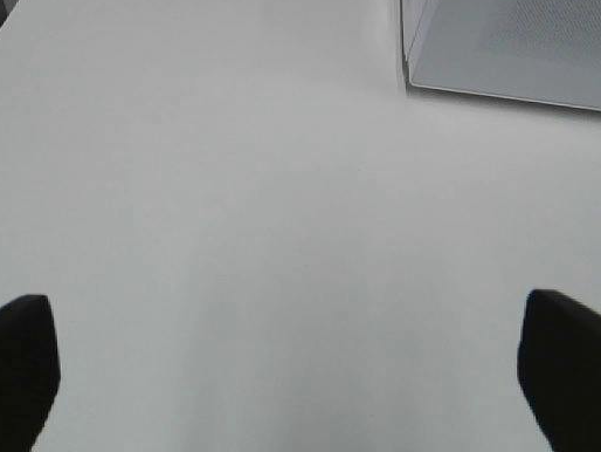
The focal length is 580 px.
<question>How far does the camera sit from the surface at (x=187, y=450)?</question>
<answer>Around 33.9 cm</answer>
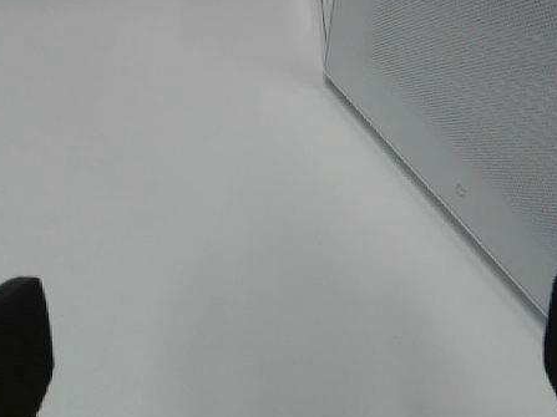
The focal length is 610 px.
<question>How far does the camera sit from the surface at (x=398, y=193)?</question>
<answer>Around 44.7 cm</answer>
